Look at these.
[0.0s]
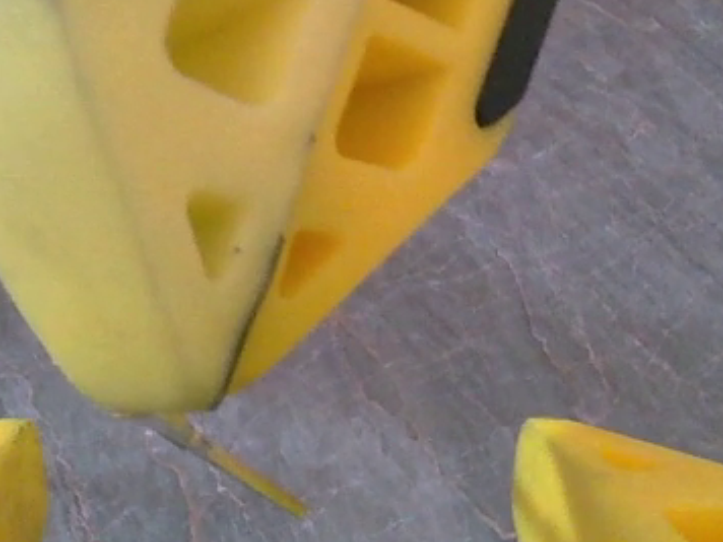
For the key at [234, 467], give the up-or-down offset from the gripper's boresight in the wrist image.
It's 7.4 inches down.
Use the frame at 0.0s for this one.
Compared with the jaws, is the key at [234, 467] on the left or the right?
Left, judging by the image.
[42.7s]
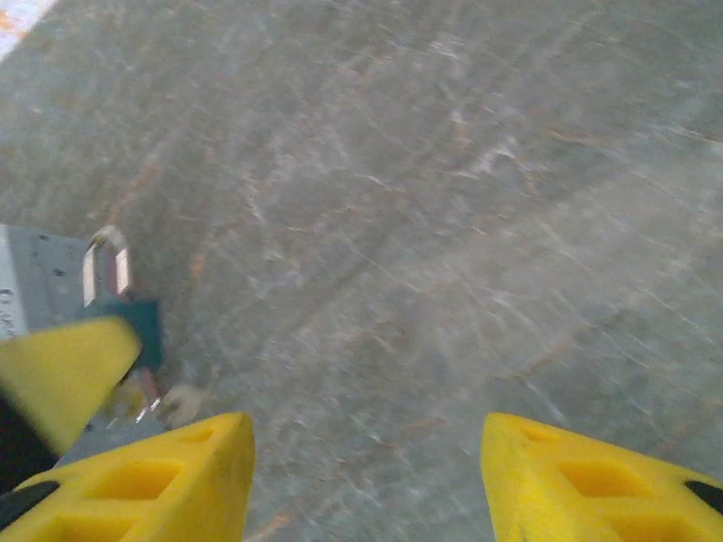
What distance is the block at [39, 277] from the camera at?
I'd say 11.3 inches.
